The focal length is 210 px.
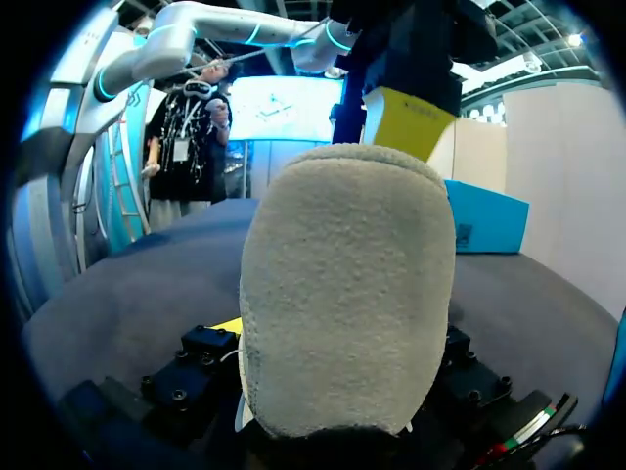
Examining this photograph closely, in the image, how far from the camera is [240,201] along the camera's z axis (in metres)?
0.778

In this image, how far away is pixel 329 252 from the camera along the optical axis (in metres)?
0.047

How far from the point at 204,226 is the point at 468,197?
22.18 inches

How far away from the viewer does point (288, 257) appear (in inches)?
1.94

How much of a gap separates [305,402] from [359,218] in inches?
1.99

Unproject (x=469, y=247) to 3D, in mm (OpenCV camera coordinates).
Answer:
(299, 14, 355)

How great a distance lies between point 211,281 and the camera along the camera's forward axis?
0.689 feet

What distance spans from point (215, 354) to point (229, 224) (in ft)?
1.404

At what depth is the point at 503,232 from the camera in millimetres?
353

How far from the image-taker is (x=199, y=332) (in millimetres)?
72

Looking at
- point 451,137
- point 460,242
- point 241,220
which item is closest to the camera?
point 460,242

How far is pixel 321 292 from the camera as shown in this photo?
46 mm

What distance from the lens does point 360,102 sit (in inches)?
5.14

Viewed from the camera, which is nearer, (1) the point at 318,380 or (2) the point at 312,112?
(1) the point at 318,380

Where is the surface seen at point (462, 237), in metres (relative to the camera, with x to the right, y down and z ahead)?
(0.270, -0.007, 0.347)

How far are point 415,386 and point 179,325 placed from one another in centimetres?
17.9

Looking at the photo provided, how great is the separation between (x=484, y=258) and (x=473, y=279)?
13.8 cm

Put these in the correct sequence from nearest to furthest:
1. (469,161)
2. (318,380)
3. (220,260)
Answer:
(318,380) → (220,260) → (469,161)

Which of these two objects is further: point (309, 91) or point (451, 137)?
point (451, 137)

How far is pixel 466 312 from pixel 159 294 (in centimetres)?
33.6

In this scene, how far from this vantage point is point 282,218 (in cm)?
5.1

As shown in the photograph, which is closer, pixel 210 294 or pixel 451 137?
pixel 210 294

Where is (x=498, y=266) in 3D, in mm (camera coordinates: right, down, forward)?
(334, 51, 296)
